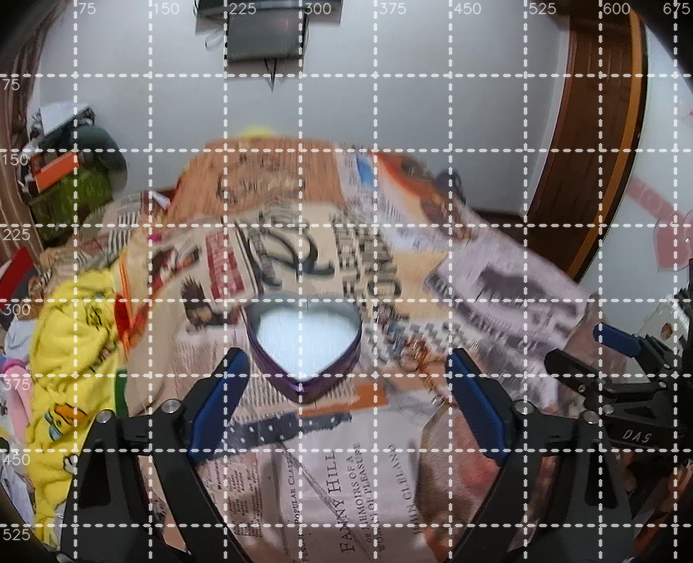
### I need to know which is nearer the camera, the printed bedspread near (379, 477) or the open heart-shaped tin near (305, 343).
the printed bedspread

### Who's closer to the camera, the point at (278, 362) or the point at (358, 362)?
the point at (278, 362)

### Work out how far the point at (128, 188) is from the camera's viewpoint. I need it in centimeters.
120.6cm

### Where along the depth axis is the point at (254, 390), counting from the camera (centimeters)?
20.3cm

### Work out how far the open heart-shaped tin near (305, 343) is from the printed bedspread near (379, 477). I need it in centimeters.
12.7cm

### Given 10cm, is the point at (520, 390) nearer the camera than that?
no

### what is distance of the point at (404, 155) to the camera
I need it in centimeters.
82.4cm

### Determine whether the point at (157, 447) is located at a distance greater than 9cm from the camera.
no

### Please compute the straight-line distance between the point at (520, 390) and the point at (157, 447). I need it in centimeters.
31.1cm

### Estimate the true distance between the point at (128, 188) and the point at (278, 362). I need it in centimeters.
179.6cm

